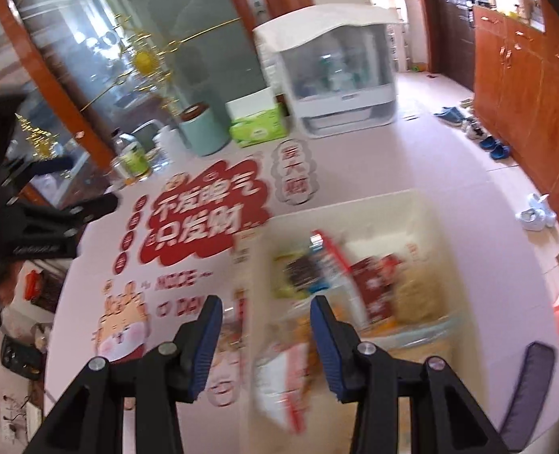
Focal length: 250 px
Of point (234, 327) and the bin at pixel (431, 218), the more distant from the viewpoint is point (234, 327).
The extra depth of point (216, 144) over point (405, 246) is 0.315 meters.
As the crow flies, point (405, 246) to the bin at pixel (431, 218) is 0.073 meters.
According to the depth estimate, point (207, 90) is 0.625 meters from the camera.
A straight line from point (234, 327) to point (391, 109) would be 0.562 meters long.
